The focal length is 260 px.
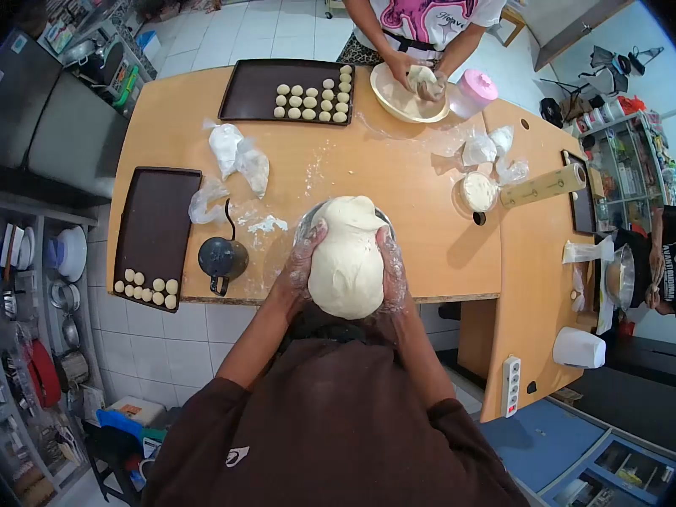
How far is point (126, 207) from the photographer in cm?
55.0

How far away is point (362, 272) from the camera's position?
31.7 centimetres

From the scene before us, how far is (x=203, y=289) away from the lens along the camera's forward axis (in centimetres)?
58.7

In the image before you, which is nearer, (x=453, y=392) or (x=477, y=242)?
(x=453, y=392)

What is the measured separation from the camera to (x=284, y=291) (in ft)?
1.242

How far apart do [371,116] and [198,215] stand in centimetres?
53.5

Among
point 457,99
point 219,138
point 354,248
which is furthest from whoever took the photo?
point 457,99

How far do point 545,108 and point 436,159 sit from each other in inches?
92.14

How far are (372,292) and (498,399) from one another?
2.469 ft

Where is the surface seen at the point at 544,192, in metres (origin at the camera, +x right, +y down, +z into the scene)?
(0.561, -0.173, 0.530)

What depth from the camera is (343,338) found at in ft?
1.260

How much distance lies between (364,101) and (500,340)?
2.763ft

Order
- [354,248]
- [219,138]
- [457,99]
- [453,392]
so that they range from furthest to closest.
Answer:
1. [457,99]
2. [219,138]
3. [453,392]
4. [354,248]

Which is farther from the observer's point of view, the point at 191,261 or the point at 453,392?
the point at 191,261

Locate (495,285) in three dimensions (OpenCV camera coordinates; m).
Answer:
(0.475, 0.093, 0.676)

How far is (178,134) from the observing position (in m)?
0.559

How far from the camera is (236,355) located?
34.2cm

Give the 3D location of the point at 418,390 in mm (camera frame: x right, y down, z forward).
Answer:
(124, 209, 346)

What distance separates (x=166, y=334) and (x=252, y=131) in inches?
48.82

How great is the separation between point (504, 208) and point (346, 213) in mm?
633

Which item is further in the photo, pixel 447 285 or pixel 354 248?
pixel 447 285

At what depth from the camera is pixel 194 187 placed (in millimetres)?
585

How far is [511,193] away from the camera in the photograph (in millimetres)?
644
